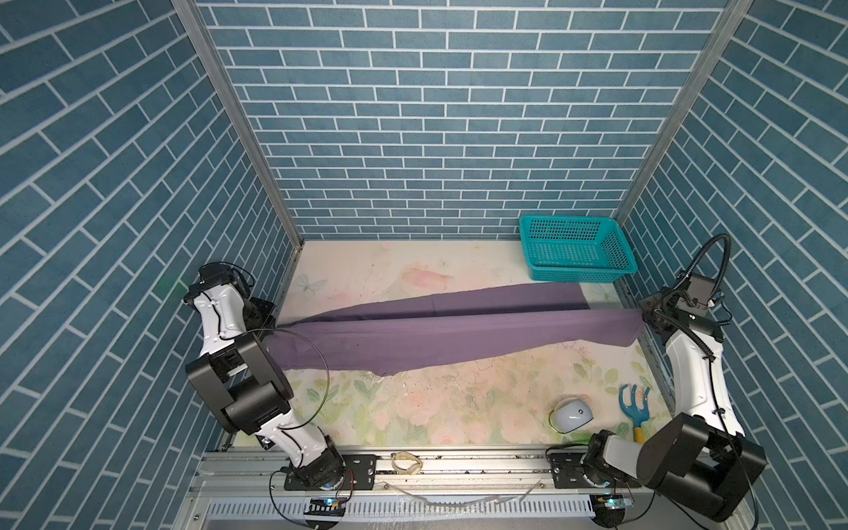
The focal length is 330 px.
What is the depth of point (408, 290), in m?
1.09
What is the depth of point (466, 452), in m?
0.80
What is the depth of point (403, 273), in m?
1.13
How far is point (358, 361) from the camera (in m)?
0.90
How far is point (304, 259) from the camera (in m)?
1.19
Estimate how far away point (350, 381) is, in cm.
89.3
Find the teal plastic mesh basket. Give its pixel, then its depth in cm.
(554, 248), 122.5 cm
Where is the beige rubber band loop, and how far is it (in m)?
(414, 466), 0.752 m
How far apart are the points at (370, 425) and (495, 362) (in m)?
0.38
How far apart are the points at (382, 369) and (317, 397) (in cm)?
18.2
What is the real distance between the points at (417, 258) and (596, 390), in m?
0.70
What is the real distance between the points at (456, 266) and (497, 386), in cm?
44.3
